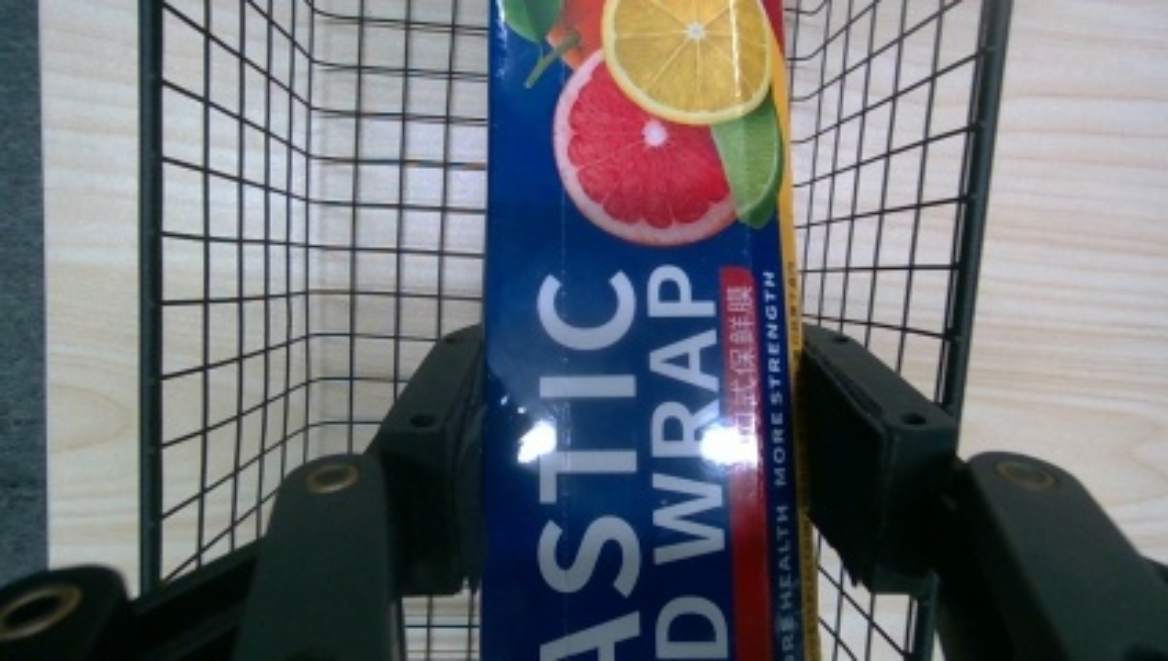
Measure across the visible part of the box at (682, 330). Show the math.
Physical size ≈ 3.8 cm
Edges: (486, 330), (797, 330)
Apparent size = 797 − 486 = 311 px
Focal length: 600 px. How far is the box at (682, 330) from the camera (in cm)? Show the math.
Distance = focal length × physical size ÷ apparent size = 600 × 3.8 ÷ 311 = 7.3 cm
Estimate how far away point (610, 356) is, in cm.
7.2
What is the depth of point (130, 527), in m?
0.18
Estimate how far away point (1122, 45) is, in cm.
19.6
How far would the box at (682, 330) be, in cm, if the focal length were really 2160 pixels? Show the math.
Distance = focal length × physical size ÷ apparent size = 2160 × 3.8 ÷ 311 = 26.4 cm
